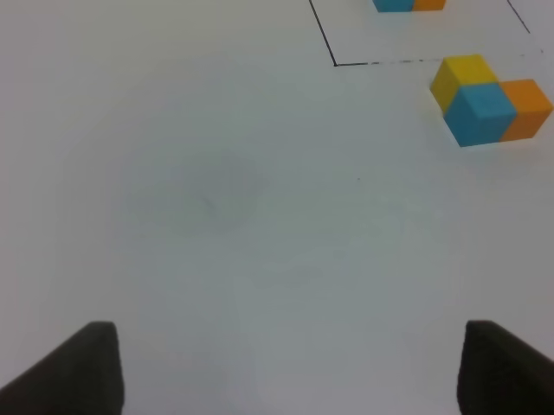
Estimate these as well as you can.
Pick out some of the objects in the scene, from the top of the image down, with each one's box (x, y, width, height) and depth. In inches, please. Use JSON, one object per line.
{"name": "yellow cube", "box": [431, 54, 68, 59], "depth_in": 19.1}
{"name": "orange cube", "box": [500, 80, 53, 62], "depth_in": 18.1}
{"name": "blue cube", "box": [444, 83, 73, 64], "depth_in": 18.0}

